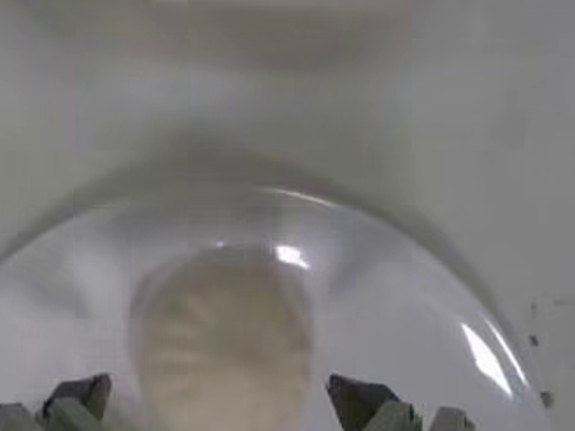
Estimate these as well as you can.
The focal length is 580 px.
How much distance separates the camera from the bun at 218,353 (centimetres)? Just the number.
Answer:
25.5
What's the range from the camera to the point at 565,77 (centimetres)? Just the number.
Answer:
33.9
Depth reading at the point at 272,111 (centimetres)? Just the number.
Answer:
28.8
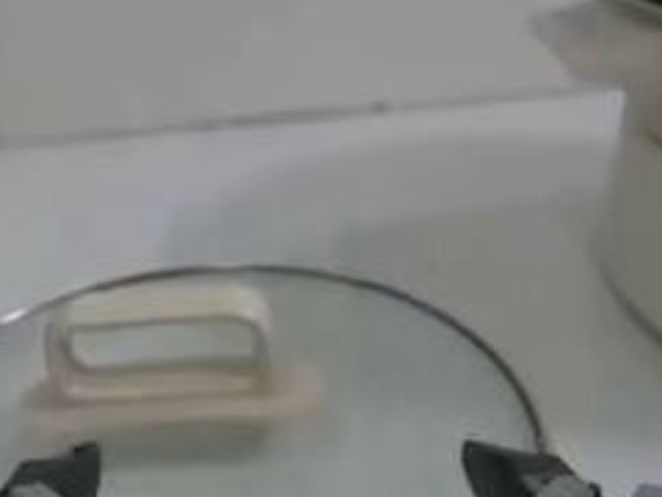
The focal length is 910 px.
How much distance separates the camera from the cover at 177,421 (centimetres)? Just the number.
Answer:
37.2
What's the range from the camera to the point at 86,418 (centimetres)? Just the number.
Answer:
34.6
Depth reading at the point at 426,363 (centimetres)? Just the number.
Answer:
40.3
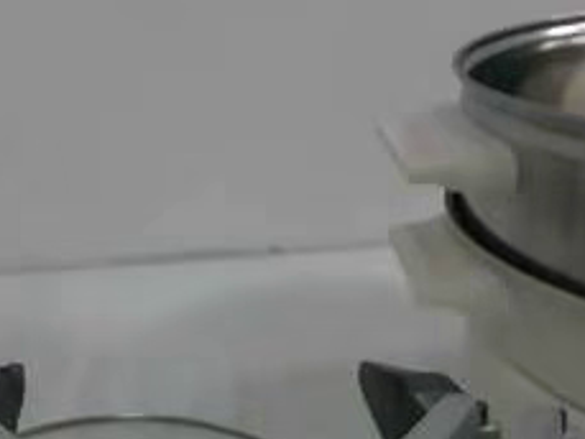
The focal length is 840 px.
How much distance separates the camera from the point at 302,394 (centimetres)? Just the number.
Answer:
55.6
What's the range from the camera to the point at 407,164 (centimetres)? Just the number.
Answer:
38.1
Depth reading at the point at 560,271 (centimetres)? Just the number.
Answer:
36.5
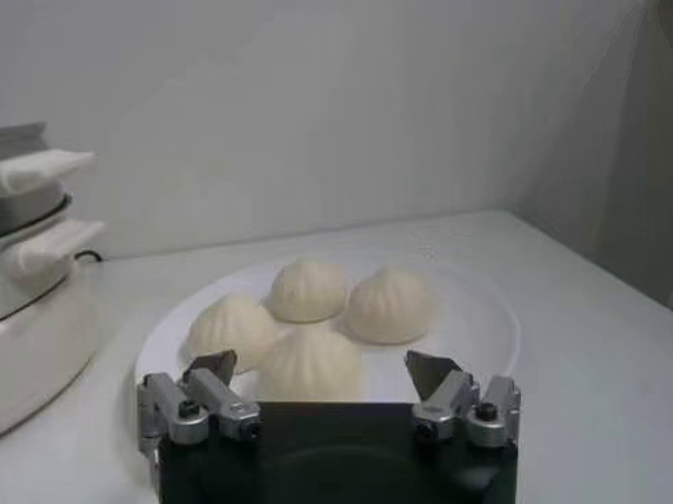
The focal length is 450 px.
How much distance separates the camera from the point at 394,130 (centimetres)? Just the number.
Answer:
66.3
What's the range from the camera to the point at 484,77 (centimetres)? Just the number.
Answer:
64.8
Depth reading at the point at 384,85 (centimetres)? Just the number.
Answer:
63.8
